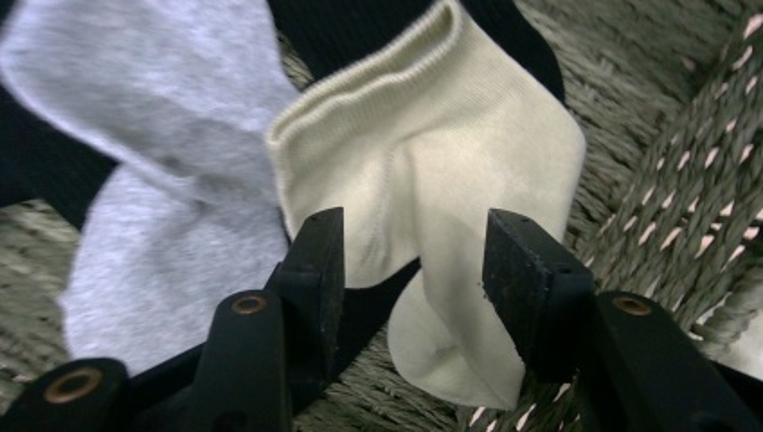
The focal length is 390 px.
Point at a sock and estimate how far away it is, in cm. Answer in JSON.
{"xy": [430, 139], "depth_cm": 12.8}
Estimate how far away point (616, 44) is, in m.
0.141
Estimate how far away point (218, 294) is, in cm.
12.6
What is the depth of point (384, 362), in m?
0.157
